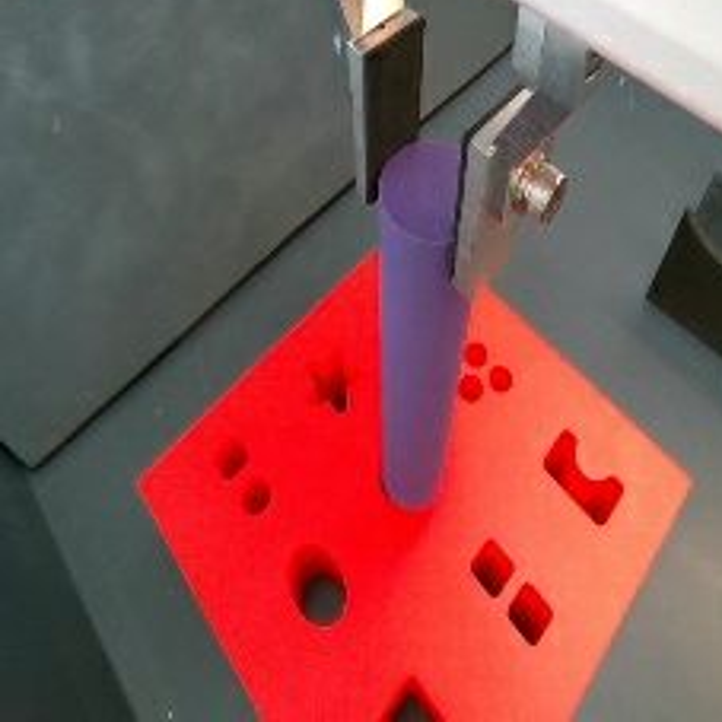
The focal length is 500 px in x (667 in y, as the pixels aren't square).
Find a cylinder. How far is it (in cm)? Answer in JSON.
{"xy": [424, 322], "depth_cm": 17.1}
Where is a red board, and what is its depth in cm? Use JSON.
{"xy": [500, 599], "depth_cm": 25.6}
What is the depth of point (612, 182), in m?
0.47
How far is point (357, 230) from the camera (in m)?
0.44
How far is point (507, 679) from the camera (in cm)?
23.9
